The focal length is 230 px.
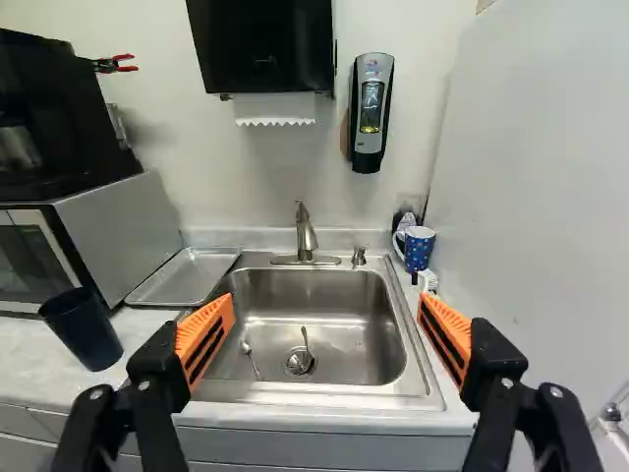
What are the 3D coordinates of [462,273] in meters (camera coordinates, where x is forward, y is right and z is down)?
(0.563, 0.333, 0.066)

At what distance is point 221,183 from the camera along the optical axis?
2.808 ft

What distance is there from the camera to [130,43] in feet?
2.186

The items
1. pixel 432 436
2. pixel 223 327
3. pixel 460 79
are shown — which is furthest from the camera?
pixel 460 79

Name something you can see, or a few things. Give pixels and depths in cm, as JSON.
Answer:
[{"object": "patterned blue mug", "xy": [421, 253], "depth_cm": 72.1}, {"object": "sink", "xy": [304, 394], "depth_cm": 45.4}]

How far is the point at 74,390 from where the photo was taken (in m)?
0.474

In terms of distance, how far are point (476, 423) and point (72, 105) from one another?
1.078 metres

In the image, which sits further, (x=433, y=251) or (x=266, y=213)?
(x=266, y=213)

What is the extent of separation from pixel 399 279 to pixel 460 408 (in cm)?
37.4

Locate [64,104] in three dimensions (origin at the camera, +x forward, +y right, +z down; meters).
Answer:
(0.515, -0.598, -0.326)

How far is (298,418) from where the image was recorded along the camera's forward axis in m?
0.425

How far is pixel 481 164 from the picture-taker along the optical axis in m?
0.496

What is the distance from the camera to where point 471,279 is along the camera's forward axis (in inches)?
20.67

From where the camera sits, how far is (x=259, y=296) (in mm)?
878

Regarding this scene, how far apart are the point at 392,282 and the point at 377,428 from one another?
0.399 m

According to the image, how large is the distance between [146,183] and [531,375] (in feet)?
3.374

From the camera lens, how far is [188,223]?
0.933 m

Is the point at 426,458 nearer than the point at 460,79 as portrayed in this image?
Yes
